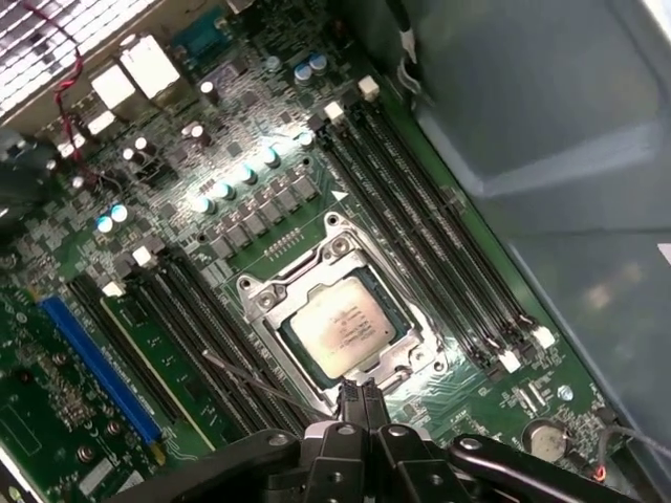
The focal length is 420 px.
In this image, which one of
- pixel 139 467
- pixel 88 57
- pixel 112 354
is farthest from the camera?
pixel 112 354

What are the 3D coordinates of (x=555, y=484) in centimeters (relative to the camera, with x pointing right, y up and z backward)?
(4.9, -5.0, -9.1)

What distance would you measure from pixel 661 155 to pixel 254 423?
201 mm

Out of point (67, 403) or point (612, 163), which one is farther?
point (67, 403)

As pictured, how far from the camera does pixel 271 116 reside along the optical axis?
210 mm

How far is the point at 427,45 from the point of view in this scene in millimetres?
162

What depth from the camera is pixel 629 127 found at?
9.8 centimetres

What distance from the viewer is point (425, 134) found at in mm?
213

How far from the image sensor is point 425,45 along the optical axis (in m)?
0.164

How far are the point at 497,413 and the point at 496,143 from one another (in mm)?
141

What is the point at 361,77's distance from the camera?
210 millimetres

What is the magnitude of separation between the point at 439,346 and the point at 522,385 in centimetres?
5.1

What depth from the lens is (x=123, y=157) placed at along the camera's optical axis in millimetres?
199

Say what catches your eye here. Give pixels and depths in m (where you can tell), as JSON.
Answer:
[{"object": "thin wire locking lever", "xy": [244, 376]}, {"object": "silver cpu cover", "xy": [256, 301], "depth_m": 0.210}]

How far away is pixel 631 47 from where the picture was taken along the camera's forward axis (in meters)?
0.084

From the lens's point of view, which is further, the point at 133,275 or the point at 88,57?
the point at 133,275

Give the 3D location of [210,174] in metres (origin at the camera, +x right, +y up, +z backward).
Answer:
(-0.063, 0.043, -0.211)

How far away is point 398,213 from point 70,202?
0.552ft
